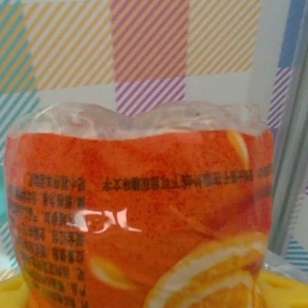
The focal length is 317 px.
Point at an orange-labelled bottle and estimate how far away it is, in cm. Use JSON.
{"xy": [143, 215], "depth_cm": 5.5}
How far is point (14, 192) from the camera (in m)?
0.063
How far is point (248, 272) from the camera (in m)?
0.062
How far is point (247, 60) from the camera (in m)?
0.394
